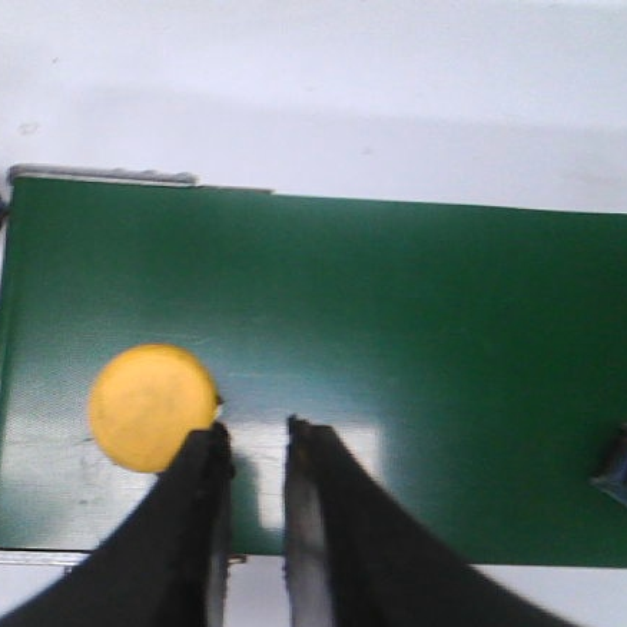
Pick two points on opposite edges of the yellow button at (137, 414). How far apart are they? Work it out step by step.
True size ~ 4.4 cm
Edge pixels: (103, 448), (196, 358)
Size in pixels = sqrt((196 - 103)**2 + (448 - 358)**2) = 129 px
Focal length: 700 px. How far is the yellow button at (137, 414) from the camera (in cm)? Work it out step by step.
Depth = focal length * true size / size in pixels = 700 * 4.4 / 129 = 23.9 cm
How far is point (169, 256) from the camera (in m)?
0.292
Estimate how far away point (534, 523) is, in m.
0.278
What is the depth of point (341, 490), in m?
0.093
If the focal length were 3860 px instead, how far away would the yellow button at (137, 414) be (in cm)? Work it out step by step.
Depth = focal length * true size / size in pixels = 3860 * 4.4 / 129 = 131.7 cm
